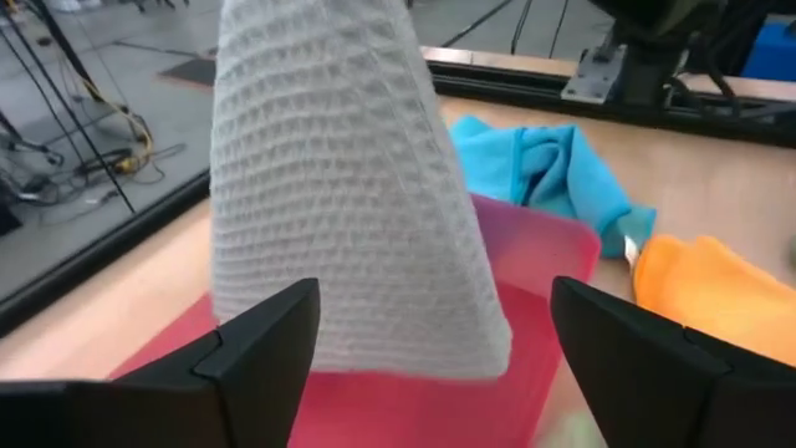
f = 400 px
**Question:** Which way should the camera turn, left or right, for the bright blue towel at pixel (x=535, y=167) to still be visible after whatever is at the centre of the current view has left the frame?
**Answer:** Right.

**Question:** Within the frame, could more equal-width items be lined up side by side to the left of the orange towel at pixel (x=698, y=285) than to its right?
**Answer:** Yes.

